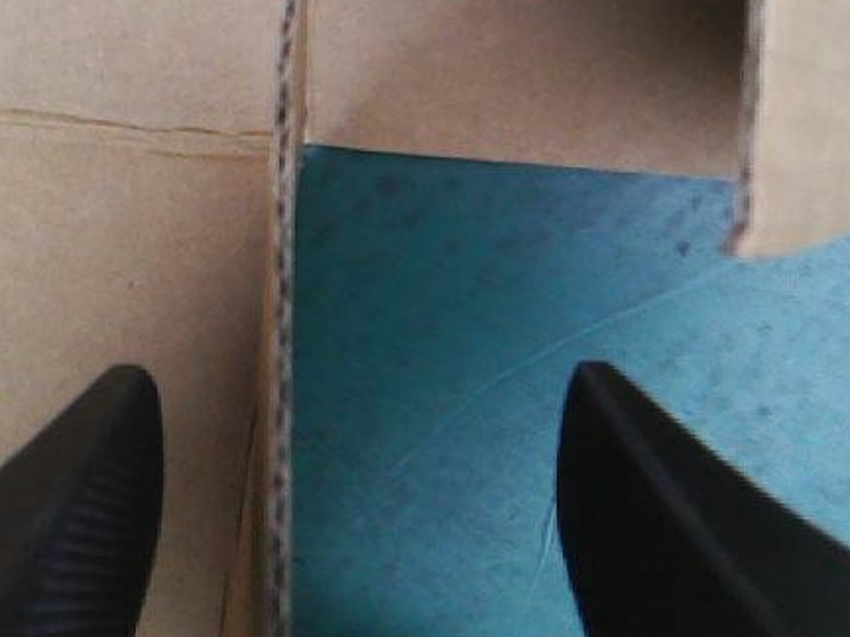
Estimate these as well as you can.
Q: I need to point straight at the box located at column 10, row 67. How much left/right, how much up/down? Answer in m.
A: left 0.064; up 0.028
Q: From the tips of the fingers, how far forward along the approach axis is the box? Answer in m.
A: 0.075
